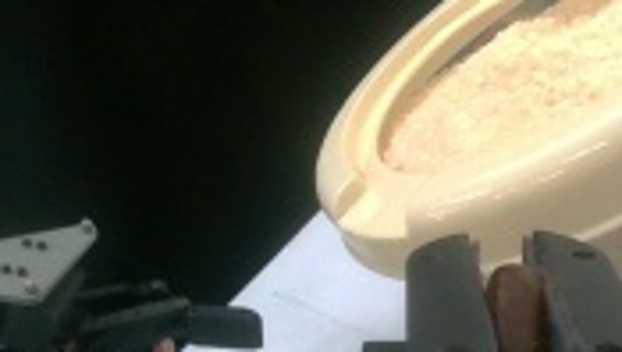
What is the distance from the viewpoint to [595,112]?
0.190m

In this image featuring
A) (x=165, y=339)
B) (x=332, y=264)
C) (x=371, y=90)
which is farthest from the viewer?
(x=332, y=264)

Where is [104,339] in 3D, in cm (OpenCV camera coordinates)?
(-10.7, 8.8, 42.5)

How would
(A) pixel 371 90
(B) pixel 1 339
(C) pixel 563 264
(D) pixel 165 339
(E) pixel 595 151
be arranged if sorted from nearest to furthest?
1. (C) pixel 563 264
2. (E) pixel 595 151
3. (A) pixel 371 90
4. (B) pixel 1 339
5. (D) pixel 165 339

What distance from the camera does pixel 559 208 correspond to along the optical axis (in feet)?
0.616

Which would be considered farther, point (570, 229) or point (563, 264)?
point (570, 229)

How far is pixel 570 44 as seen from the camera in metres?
0.282

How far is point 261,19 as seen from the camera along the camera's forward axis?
142.8 cm

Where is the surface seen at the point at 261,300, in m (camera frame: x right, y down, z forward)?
(-0.037, 0.098, 0.613)

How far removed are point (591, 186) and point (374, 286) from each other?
0.342m

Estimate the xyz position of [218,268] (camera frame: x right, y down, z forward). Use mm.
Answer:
(-161, 170, 1435)

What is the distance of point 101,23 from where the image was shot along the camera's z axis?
4.282 ft

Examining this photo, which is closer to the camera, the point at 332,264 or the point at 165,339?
the point at 165,339

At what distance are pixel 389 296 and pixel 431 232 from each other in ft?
0.954

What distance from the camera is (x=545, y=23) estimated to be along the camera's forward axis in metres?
0.311

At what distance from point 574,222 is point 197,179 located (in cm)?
124.2

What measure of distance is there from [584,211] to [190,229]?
49.30 inches

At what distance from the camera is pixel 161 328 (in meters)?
0.431

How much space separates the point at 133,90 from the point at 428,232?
46.51 inches

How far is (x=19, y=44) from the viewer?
124.9 centimetres

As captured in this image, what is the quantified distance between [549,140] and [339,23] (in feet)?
4.370

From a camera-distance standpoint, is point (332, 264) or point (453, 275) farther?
point (332, 264)

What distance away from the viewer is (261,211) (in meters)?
1.456
